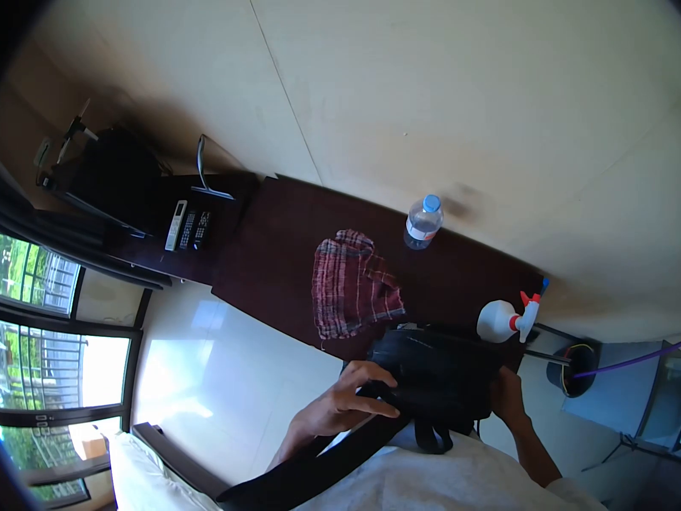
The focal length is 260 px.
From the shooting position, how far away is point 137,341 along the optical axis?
4.695 feet

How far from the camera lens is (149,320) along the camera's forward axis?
4.887 ft

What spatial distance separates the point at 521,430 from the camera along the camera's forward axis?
294 mm

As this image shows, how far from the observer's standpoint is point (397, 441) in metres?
0.27

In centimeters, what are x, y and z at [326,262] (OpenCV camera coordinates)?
(-3.6, 1.7, 67.4)

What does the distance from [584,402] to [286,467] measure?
1.73 meters

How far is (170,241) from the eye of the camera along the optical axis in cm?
81.0

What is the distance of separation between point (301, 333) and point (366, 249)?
26.6 centimetres

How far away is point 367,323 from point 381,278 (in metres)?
0.11

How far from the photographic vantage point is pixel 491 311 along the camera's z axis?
51.5 cm

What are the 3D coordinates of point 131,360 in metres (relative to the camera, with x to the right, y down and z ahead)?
(-1.602, 0.767, 1.392)

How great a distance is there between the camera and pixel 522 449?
0.27 m

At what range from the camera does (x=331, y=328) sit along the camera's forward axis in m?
0.63

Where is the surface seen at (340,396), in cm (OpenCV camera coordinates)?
(-0.2, 17.3, 29.1)

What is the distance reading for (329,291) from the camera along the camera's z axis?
2.139 feet

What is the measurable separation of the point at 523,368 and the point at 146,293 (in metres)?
2.47
